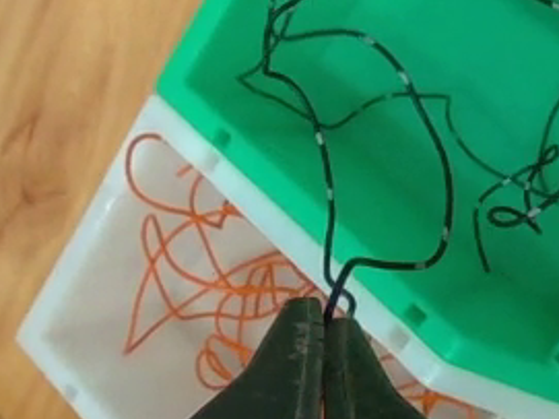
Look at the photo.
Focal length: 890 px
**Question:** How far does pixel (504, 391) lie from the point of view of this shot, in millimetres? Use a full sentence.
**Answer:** From where the picture was taken, pixel (504, 391) is about 275 millimetres away.

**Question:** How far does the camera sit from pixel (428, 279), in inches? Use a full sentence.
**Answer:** The estimated depth of pixel (428, 279) from the camera is 11.2 inches.

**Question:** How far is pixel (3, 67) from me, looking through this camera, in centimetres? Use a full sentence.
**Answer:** Pixel (3, 67) sits 47.0 centimetres from the camera.

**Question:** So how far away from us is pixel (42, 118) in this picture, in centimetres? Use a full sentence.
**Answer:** Along the camera's viewing axis, pixel (42, 118) is 45.7 centimetres out.

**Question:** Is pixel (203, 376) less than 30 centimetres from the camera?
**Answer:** No

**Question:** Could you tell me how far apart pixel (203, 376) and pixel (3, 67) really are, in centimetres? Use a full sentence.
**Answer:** The 3D distance between pixel (203, 376) and pixel (3, 67) comes to 20.3 centimetres.

